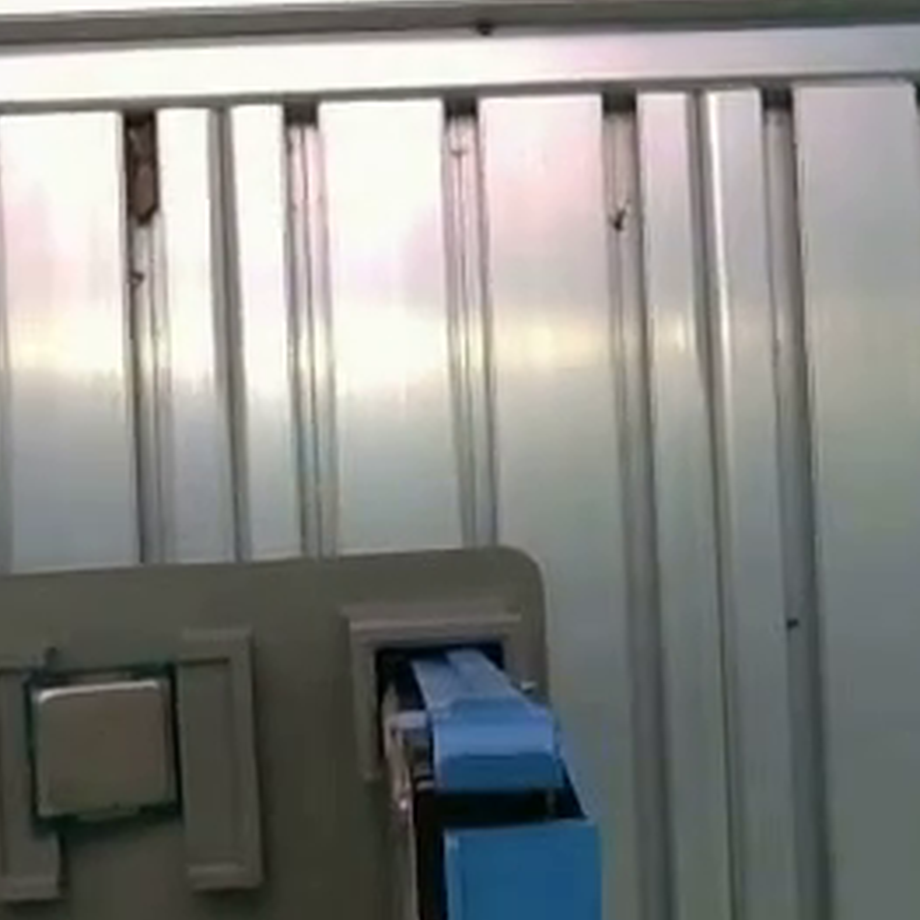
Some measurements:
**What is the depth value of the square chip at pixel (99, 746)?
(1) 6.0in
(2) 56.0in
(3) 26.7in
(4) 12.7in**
(4)

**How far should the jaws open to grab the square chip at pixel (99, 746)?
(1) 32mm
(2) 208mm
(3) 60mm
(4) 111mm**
(1)

